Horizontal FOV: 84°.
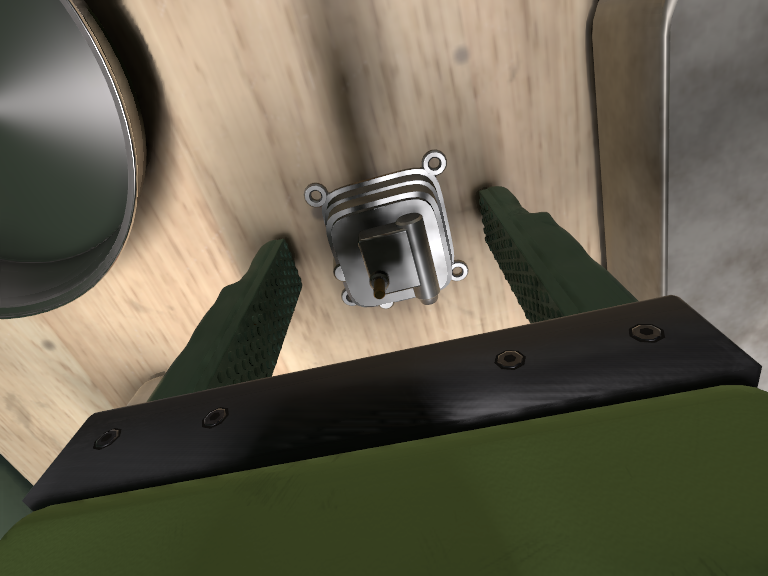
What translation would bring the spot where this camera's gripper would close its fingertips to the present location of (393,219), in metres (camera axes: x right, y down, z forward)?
(0.003, -0.007, -0.015)

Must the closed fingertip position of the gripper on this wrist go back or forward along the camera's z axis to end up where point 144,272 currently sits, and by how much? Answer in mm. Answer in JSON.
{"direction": "forward", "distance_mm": 24}

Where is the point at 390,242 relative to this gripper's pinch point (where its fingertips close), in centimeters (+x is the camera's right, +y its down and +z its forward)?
(0.2, 0.3, -2.1)

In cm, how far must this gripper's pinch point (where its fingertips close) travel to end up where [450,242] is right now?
3.3

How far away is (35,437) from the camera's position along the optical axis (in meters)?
0.263

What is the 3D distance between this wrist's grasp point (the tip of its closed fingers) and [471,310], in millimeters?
65

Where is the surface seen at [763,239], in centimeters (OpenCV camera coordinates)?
(17.6, -2.2, 19.9)

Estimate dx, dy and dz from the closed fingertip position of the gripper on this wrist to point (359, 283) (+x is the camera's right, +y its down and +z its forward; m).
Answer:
(-0.011, 0.019, -0.001)

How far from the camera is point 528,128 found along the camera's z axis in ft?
0.583

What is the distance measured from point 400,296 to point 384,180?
1.98 inches

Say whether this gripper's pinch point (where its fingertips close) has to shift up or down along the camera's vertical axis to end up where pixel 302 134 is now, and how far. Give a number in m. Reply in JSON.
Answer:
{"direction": "up", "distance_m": 0.043}

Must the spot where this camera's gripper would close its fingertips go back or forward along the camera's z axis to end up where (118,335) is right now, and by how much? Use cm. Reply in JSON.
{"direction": "forward", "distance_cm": 4.2}

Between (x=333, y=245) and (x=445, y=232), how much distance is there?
1.92 inches

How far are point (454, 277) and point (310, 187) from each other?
79 mm

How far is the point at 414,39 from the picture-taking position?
162 millimetres

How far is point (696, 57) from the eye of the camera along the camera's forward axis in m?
0.163

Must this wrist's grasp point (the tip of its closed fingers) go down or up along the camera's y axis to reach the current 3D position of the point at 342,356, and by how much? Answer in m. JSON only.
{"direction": "down", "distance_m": 0.058}

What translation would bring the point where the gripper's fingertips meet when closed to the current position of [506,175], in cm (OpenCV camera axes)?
(5.2, -2.8, 0.2)

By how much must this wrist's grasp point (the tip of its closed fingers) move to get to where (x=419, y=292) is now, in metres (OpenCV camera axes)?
(0.014, 0.022, -0.009)

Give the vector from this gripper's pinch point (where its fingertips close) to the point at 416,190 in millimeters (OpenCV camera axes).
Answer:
(12, -18, -16)
